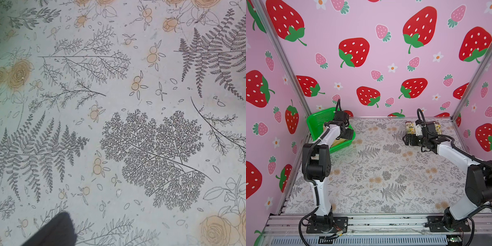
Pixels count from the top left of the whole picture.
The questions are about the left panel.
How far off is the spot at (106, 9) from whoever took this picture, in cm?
Depth: 33.4cm.
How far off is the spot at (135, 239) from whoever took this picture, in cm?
Depth: 25.8cm.
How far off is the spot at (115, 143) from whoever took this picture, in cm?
Depth: 28.9cm.
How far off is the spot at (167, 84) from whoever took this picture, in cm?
Depth: 26.6cm.
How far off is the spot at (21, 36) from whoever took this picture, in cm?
Depth: 41.6cm.
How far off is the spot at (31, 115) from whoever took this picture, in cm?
Depth: 37.0cm.
